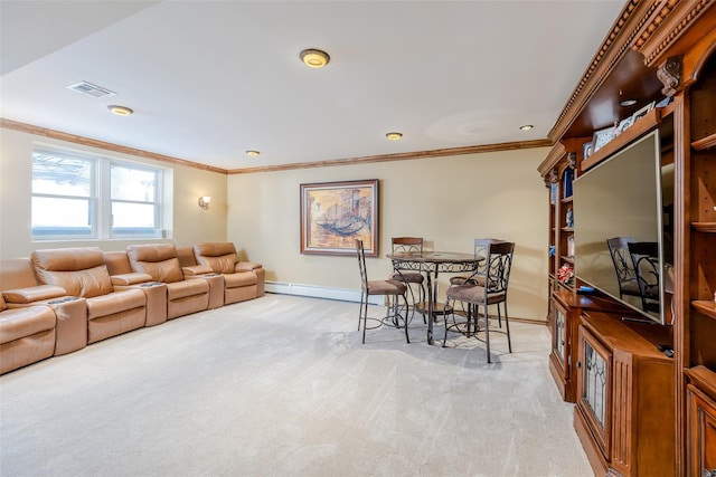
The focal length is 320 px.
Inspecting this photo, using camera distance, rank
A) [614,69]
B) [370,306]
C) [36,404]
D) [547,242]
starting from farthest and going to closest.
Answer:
[370,306] → [547,242] → [36,404] → [614,69]

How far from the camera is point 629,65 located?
59.7 inches

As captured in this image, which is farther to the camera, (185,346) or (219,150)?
(219,150)

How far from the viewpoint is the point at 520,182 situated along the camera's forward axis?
13.8ft

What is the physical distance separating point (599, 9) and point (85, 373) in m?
4.37

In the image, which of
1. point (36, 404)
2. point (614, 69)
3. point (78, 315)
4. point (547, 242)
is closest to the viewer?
point (614, 69)

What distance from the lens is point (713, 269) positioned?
45.3 inches

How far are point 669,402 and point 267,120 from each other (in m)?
3.69

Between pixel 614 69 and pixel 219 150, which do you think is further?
pixel 219 150

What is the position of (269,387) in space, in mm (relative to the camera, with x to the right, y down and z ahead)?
(-690, 1154, 2449)

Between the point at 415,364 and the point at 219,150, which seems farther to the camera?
the point at 219,150

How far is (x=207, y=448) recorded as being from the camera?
1.76 m

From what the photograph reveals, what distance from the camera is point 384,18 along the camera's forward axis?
68.7 inches

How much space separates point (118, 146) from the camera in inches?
179

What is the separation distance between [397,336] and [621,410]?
93.0 inches

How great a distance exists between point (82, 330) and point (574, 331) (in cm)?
440

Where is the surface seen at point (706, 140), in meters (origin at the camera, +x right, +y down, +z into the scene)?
(1.19, -0.34, 1.08)

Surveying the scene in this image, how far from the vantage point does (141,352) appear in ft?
10.3

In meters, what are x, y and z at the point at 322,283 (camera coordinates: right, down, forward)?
(-0.63, 0.80, 5.61)

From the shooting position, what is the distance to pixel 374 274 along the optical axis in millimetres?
5176

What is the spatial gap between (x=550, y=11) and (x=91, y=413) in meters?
3.68

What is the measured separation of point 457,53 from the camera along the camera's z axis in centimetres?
208

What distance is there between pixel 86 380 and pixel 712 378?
375cm
